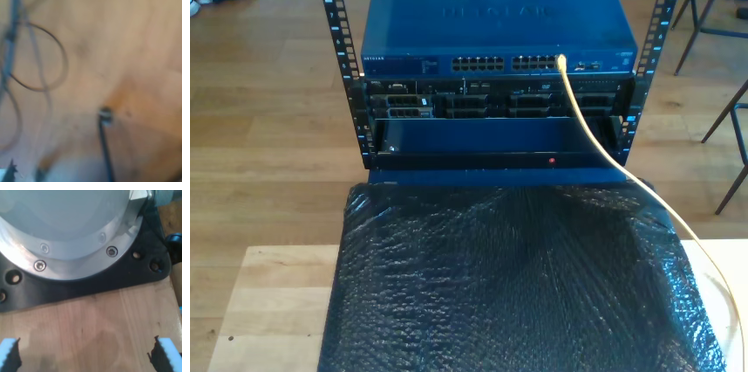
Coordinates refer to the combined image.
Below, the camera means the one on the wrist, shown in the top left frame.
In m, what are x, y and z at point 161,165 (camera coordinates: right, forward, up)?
(0.075, 0.337, -0.079)

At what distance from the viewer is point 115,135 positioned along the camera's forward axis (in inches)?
12.96

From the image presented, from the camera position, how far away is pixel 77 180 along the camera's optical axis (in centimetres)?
35.6

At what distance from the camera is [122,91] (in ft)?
1.021

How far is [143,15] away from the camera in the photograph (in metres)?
0.283

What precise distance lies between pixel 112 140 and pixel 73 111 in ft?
0.168

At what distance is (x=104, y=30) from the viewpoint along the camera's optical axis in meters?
0.291

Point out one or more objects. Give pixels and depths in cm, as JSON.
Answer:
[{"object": "floor", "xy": [173, 49], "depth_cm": 29.2}]

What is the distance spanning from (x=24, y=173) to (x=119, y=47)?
0.580ft

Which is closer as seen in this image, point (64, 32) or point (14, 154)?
point (64, 32)

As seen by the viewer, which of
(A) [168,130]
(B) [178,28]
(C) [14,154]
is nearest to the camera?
(B) [178,28]

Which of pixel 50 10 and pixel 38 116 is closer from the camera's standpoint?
pixel 50 10

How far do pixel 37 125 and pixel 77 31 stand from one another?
0.107 m

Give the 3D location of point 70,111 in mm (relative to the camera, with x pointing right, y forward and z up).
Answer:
(-20, 324, -20)

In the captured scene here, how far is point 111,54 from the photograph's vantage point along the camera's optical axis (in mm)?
299

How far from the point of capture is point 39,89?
12.56 inches

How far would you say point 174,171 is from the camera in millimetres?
338

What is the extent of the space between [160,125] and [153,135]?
0.013 m
